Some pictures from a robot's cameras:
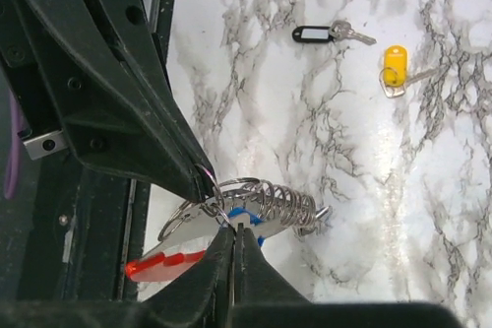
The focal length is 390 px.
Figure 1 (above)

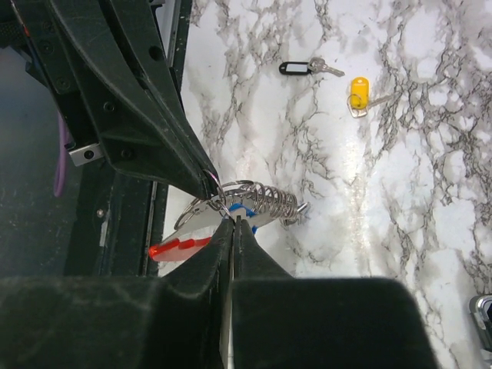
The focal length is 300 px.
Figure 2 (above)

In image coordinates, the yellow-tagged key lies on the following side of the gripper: right.
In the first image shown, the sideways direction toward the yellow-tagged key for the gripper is right.
